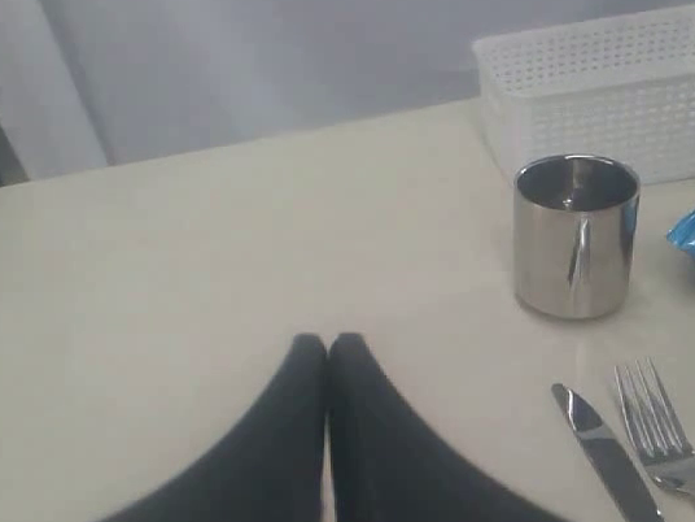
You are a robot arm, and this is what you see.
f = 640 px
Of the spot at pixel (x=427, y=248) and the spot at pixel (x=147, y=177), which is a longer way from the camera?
The spot at pixel (x=147, y=177)

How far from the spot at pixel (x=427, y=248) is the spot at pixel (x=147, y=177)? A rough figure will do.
12 inches

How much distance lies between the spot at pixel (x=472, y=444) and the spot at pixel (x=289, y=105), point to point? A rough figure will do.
28 inches

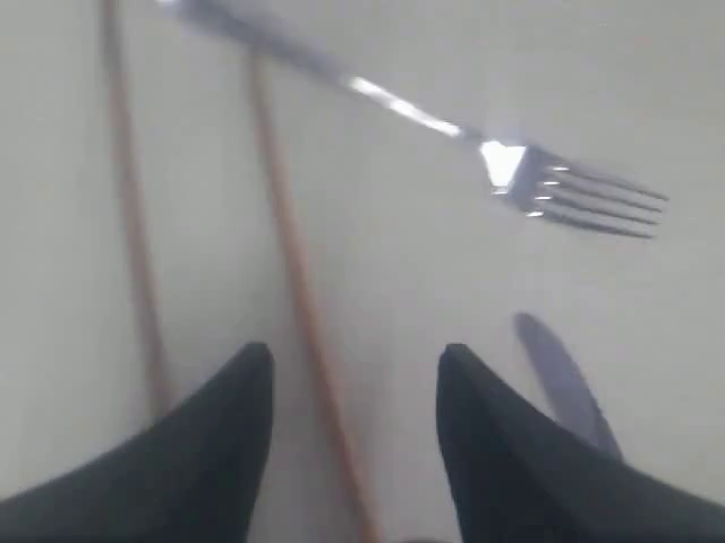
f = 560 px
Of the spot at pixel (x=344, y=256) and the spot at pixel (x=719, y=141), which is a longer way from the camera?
The spot at pixel (x=719, y=141)

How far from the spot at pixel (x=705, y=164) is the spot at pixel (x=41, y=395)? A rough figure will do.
11 inches

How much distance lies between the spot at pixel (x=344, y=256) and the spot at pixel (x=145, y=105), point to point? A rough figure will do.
4 inches

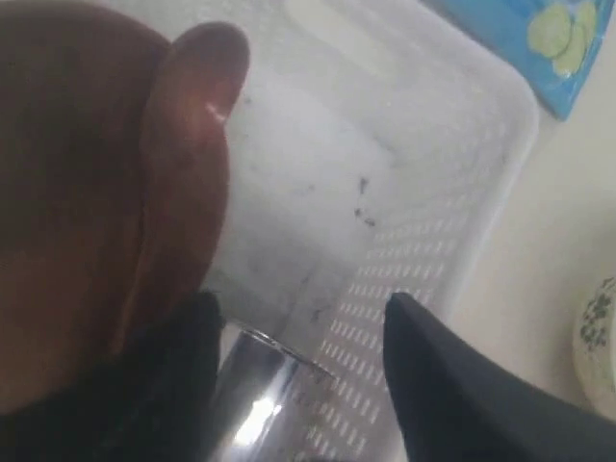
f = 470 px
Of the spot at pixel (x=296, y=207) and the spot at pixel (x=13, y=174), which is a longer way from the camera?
The spot at pixel (x=296, y=207)

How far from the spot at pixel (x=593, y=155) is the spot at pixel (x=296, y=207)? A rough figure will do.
7 inches

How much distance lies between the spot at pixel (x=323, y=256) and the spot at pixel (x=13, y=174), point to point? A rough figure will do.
5 inches

